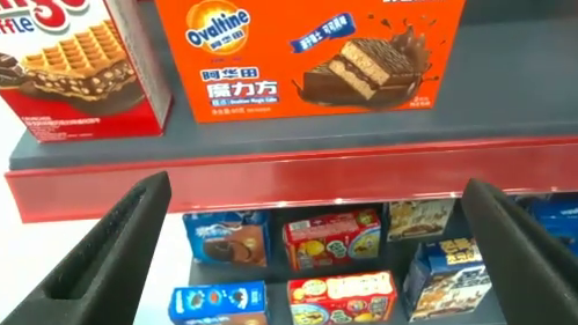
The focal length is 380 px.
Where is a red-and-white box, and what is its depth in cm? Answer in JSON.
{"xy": [68, 66], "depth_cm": 22.0}
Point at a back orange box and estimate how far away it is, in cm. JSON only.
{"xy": [298, 56], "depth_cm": 22.9}
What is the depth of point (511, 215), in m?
0.10
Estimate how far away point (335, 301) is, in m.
0.51
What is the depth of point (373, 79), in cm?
24.3
